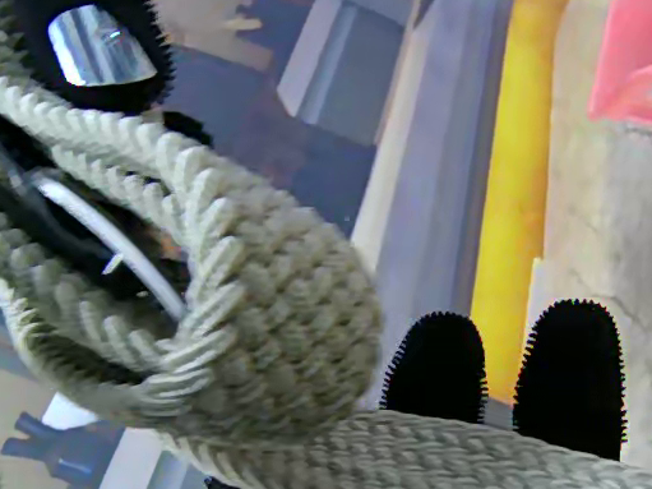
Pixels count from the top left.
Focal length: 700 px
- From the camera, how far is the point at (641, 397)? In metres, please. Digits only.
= 0.364
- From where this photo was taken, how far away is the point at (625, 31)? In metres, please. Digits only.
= 0.337
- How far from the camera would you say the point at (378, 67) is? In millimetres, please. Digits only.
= 716
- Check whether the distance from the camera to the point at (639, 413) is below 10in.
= No.
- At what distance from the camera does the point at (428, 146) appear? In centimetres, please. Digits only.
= 66.7
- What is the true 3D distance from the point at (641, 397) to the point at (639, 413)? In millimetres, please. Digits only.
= 8
